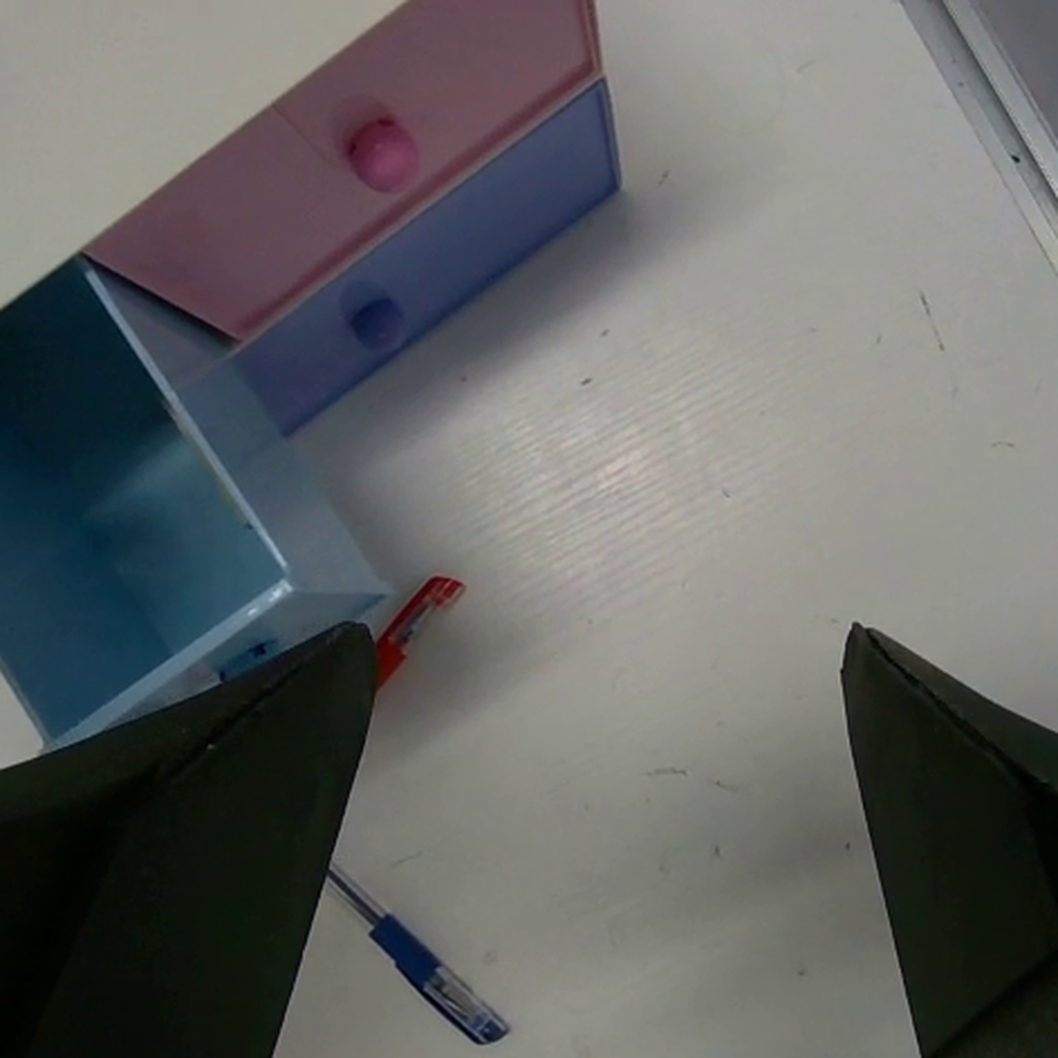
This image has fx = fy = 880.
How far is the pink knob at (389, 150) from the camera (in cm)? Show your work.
Real size: about 1.9 cm
Opposite edges: (361, 179), (408, 132)
Size in pixels = sqrt((408 - 361)^2 + (179 - 132)^2) = 66 px
Depth = focal length * real size / size in pixels = 880 * 1.9 / 66 = 25.3 cm
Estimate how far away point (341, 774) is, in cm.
13.5
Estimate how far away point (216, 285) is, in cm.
25.7
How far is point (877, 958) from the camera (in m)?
0.339
